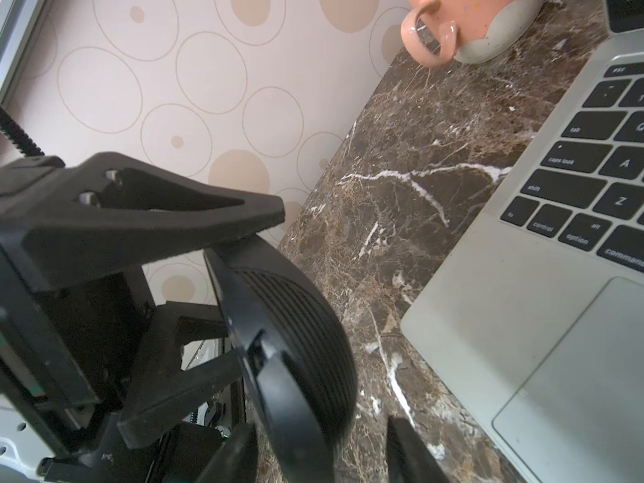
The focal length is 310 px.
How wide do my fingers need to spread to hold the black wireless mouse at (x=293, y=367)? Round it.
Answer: 0.03 meters.
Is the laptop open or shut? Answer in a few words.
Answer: It is open
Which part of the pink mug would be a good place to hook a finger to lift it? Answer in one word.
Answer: Handle
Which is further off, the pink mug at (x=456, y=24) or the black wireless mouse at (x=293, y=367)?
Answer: The pink mug.
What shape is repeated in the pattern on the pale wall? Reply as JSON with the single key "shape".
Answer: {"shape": "circle"}
